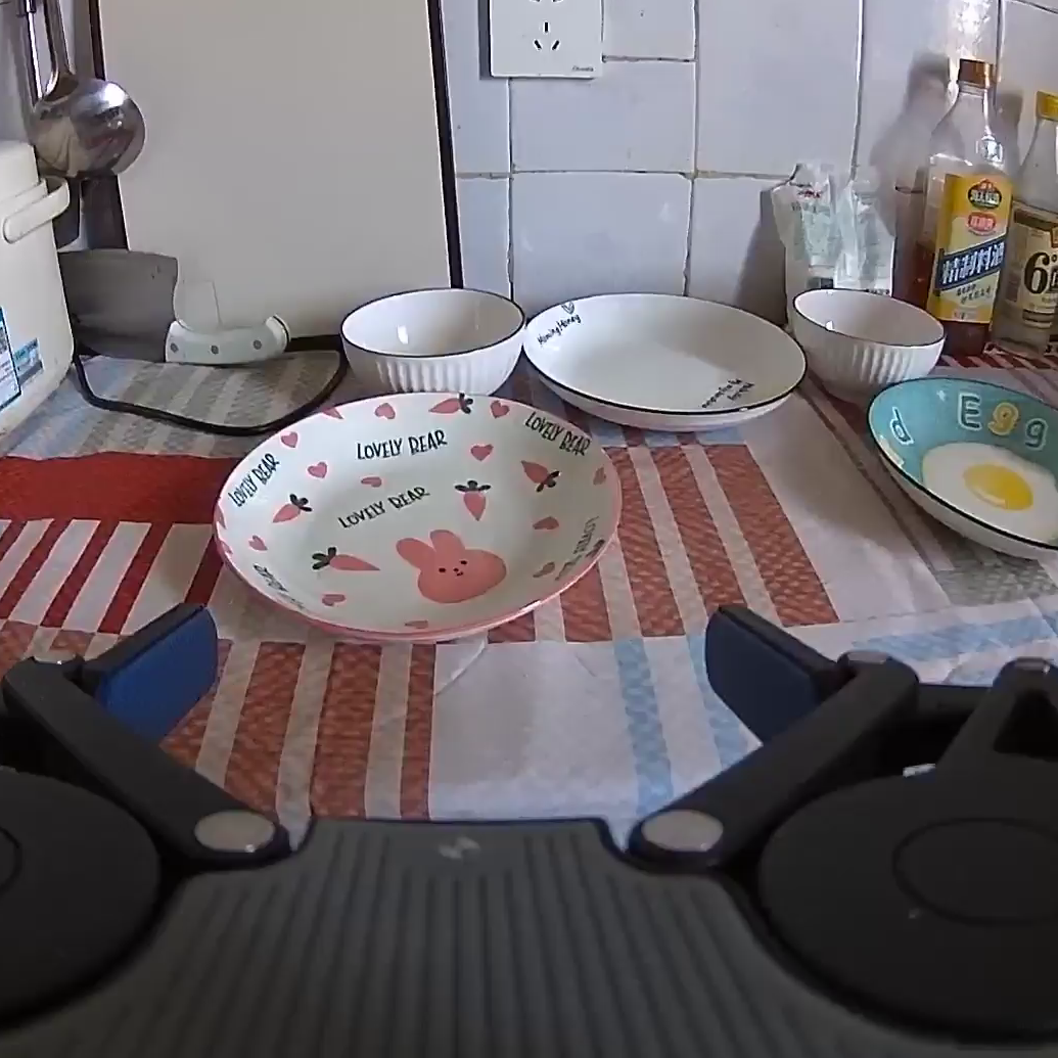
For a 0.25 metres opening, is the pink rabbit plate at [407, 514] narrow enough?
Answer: yes
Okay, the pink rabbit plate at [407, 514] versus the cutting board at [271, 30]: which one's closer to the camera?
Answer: the pink rabbit plate
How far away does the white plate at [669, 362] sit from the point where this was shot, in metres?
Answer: 0.547 metres
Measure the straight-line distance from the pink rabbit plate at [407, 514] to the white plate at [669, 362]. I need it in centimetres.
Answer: 25.4 centimetres
